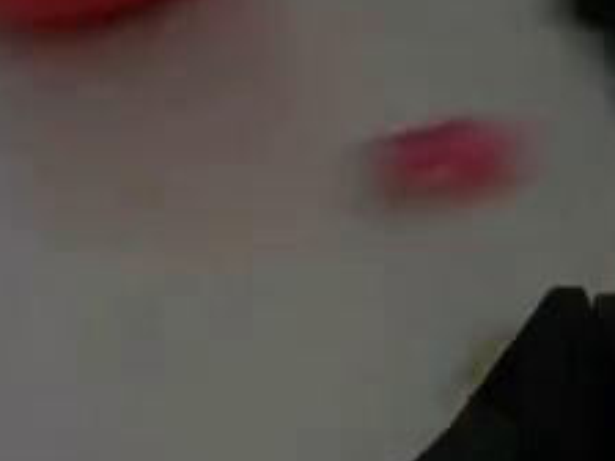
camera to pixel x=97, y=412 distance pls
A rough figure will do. 29 centimetres.
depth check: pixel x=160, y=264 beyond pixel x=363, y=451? Yes.
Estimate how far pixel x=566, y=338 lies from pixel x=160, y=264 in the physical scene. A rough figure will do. 25 centimetres.
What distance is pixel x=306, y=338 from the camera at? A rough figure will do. 29 centimetres.
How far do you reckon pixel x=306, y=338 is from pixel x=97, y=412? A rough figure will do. 6 centimetres.
